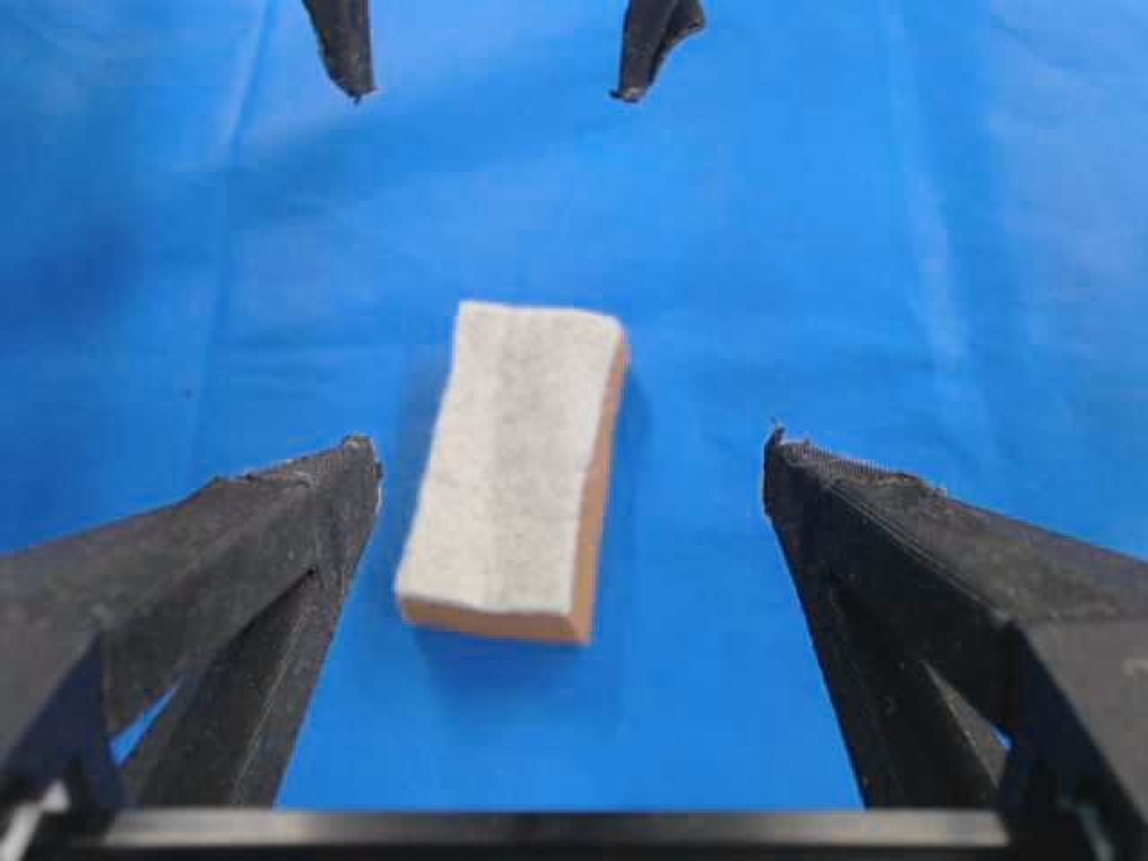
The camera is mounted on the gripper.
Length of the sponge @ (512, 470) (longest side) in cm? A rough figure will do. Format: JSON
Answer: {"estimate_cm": 11}
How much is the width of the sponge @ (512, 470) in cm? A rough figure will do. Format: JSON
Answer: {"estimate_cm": 6}
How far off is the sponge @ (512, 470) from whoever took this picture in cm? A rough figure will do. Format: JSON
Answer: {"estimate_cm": 35}
